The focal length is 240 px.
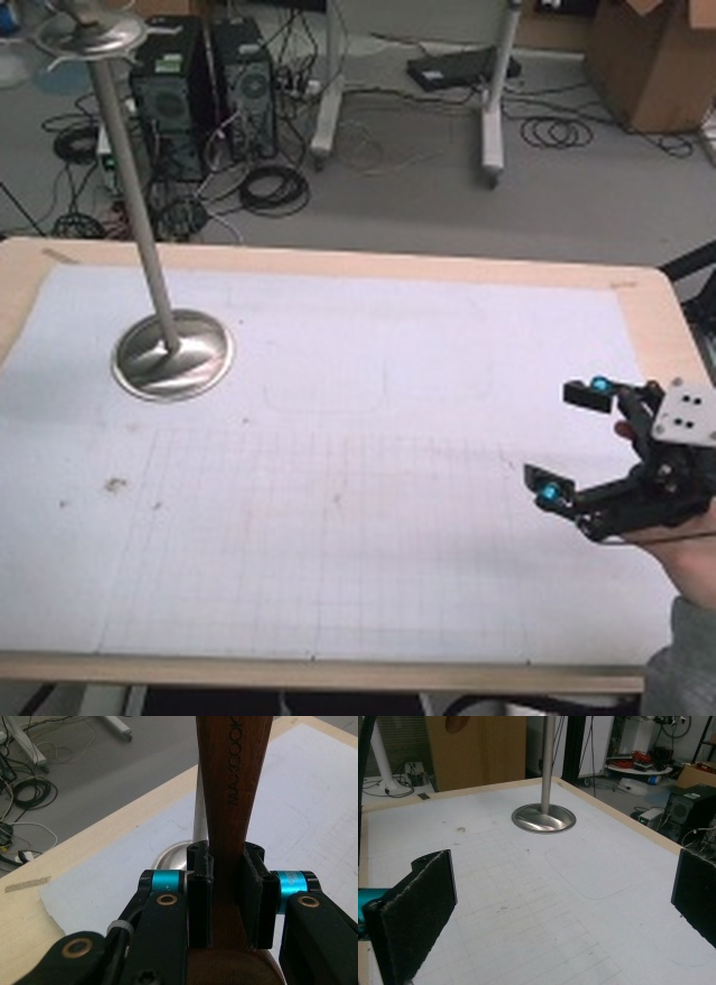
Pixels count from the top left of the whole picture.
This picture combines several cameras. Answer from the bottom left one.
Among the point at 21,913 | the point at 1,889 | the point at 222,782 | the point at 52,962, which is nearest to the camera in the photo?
the point at 52,962

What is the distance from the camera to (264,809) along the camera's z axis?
19.23 inches

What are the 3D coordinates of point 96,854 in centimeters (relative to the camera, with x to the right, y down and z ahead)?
(-14.0, 0.7, 43.1)

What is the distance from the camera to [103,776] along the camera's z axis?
149.2 cm

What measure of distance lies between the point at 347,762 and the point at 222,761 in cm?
68.3

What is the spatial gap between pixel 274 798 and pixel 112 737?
152.2cm

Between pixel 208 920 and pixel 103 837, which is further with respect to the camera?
pixel 103 837

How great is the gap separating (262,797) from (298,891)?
475 mm

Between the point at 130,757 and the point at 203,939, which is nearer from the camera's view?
the point at 203,939

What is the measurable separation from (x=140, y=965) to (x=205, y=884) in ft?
0.114

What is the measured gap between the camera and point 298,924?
6.1 centimetres

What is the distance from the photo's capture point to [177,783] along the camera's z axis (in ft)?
1.770

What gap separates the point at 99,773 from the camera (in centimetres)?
150.4

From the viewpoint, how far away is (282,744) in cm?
62.0

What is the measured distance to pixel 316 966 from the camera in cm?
5.1

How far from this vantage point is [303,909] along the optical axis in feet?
0.209

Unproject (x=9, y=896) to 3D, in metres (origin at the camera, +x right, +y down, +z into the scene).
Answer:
(-0.262, 0.071, 0.400)
